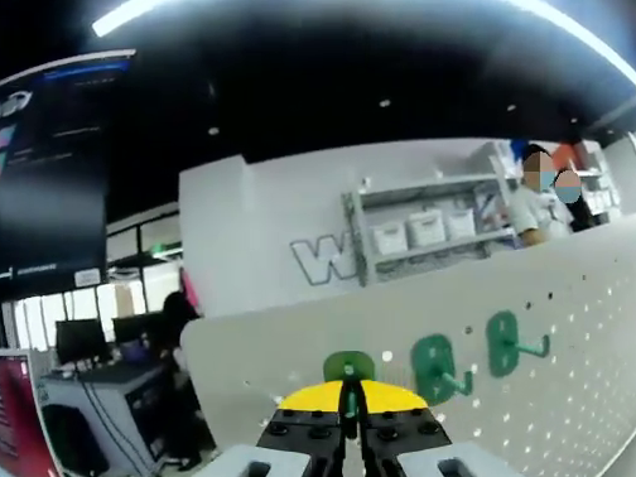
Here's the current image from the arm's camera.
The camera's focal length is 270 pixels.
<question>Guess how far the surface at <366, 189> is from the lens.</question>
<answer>Around 211 cm</answer>
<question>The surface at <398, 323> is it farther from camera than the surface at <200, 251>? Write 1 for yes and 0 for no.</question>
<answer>0</answer>
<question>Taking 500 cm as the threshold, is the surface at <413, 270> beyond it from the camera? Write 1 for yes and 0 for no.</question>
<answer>0</answer>
